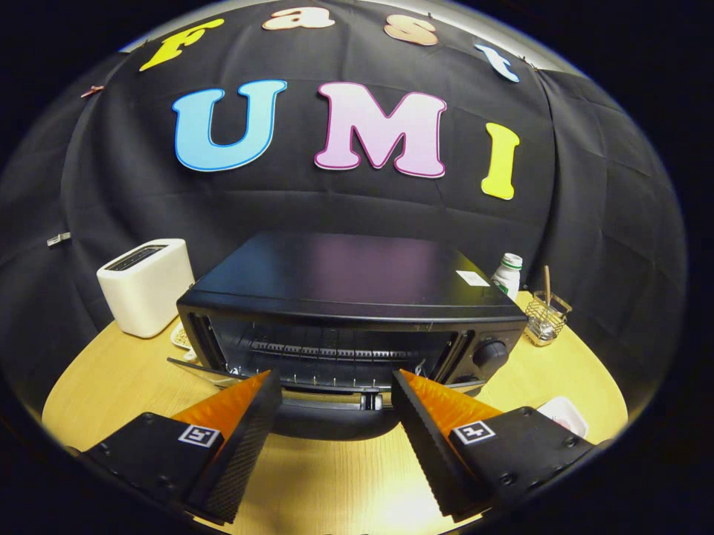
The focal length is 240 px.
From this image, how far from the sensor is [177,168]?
47.5cm

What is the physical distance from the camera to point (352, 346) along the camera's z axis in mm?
331

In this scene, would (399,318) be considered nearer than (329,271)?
Yes

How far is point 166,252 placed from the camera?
36.4 cm

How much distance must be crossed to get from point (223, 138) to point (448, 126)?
62.6 cm

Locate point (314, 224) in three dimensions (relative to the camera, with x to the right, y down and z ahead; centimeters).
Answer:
(-11.2, -13.4, 63.4)

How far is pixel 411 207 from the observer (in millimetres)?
661

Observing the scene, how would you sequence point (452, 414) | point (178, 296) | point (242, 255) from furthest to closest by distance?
point (178, 296), point (242, 255), point (452, 414)

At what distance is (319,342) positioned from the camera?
332mm

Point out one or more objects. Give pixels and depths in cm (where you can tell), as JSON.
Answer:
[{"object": "white bottle", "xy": [508, 275], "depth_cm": 37.1}, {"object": "wire holder", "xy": [547, 319]}]

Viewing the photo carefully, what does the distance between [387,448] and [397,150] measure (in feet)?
2.35

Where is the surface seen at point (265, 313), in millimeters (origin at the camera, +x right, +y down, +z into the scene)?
(-72, 42, 181)

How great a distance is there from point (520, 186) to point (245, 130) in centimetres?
90.7

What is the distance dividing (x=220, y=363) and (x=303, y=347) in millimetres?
128

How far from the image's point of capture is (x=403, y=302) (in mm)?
208

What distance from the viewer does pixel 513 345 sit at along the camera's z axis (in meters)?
0.21

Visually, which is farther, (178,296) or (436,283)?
(178,296)

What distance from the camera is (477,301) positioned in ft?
0.71
